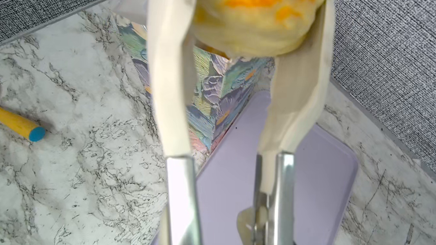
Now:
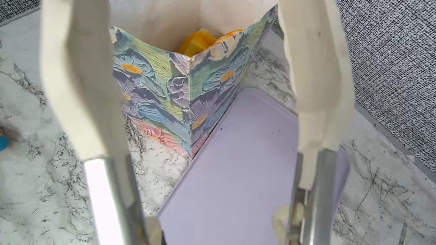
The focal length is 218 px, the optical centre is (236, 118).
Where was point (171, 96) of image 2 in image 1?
[203, 93]
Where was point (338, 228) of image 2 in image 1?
[346, 226]
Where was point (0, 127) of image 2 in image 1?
[37, 120]
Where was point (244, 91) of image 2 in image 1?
[258, 93]
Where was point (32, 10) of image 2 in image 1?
[64, 16]
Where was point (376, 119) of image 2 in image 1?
[383, 124]
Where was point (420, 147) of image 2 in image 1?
[426, 152]
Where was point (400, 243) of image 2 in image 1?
[407, 242]
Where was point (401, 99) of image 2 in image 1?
[407, 104]
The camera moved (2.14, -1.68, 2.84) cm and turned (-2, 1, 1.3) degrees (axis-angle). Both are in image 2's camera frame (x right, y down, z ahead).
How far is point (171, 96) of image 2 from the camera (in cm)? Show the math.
Same point in image 1: (203, 93)
Lens distortion: small
Without the rotation = (203, 93) rotated by (2, -1, -1.3) degrees = (198, 86)
Shift in x = 198 − 171 = 27 px
Pixels from centre = 198 − 236 = -38 px
Depth = (focal length × move right − pixels from centre × move ahead) ÷ shift = (218 × 2.14 − (-38) × 2.84) ÷ 27 = (466.52 − (-107.92)) ÷ 27 = 574.44 ÷ 27 = 21.3 cm
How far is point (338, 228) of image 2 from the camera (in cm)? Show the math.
Same point in image 1: (346, 226)
Lens distortion: small, but non-square pixels can throw off triangulation
Depth ≈ 40.4 cm
